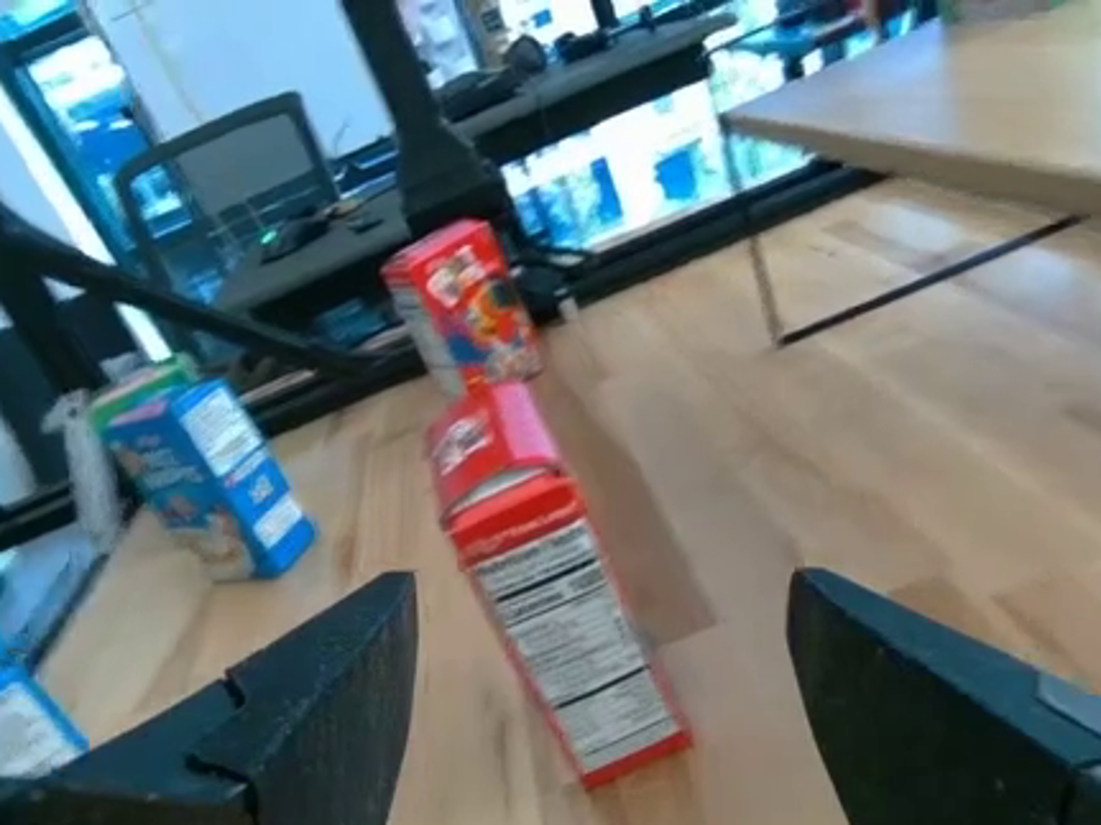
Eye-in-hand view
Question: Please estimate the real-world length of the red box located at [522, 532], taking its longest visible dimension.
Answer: 13.9 centimeters

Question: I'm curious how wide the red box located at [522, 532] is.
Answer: 3.8 centimeters

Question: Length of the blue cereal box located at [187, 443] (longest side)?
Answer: 12.7 centimeters

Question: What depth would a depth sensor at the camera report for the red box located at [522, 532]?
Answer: 23.7 centimeters

